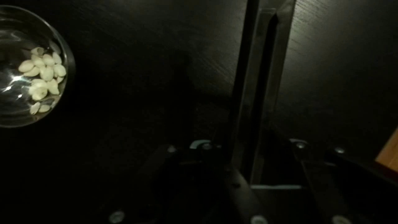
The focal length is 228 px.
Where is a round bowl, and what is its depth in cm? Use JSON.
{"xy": [12, 103], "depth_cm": 27.2}
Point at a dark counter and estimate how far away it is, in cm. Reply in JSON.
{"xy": [139, 46], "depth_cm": 29.1}
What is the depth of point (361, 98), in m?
0.297
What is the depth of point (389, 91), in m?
0.296
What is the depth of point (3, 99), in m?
0.270
